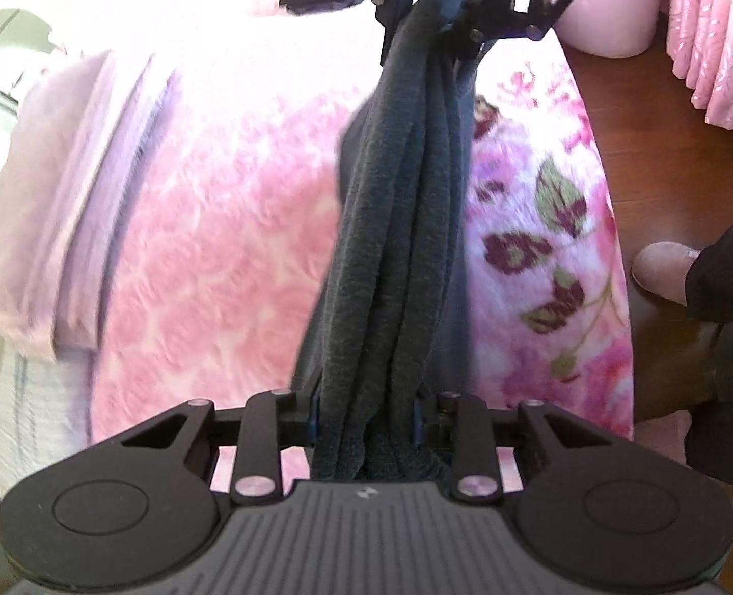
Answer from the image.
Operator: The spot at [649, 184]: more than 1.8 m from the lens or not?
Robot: No.
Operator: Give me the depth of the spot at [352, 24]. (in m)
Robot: 0.560
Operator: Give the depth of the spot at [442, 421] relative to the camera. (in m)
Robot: 0.099
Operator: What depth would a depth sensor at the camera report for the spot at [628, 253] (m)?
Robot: 0.765
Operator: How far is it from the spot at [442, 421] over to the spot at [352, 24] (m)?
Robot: 0.702
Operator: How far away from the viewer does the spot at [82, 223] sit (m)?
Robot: 0.607
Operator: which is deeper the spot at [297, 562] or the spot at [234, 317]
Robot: spot at [234, 317]
